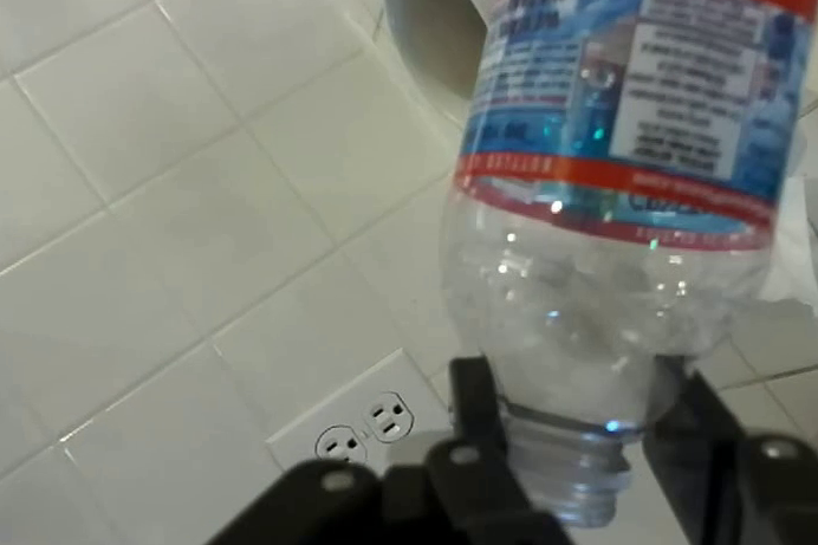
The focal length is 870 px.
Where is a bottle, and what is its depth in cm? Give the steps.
Pixel: (617, 179)
Endpoints: (462, 143), (774, 213)
Size in the image = √((774 − 462)² + (213 − 143)²) = 320 px
Real size ≈ 5.4 cm
Depth = focal length × real size ÷ size in the image = 870 × 5.4 ÷ 320 = 14.7 cm
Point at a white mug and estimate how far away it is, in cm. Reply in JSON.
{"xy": [423, 5], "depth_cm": 37.4}
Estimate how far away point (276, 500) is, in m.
0.114
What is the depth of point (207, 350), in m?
0.562
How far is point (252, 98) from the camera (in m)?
0.613
